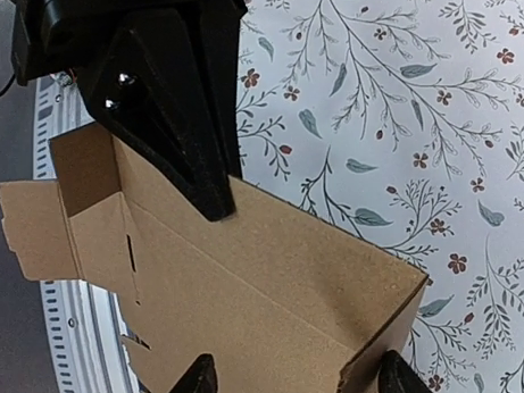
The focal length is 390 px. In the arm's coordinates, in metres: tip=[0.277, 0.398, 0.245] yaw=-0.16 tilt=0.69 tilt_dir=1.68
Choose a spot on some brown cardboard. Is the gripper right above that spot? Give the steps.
Brown cardboard: at (297, 304)
Where the gripper would land: (321, 340)
Offset right in the image ~ -0.009 m
Offset up in the image ~ 0.014 m
Image right, in the arm's axes = (cos(yaw), sin(yaw)) = (cos(-0.16), sin(-0.16)) = (0.987, -0.159)
Image up, in the arm's axes = (-sin(yaw), cos(yaw)) = (0.159, 0.987)
Move = offset right * image right + offset up * image up = -0.009 * (0.987, -0.159) + 0.014 * (0.159, 0.987) = (-0.007, 0.015) m
Target = tip + move = (0.277, 0.398) + (-0.007, 0.015) = (0.270, 0.413) m
Distance to move = sqrt((-0.007)**2 + 0.015**2) = 0.017 m
Lined up (within 0.02 m)? 0.017 < 0.02, so yes
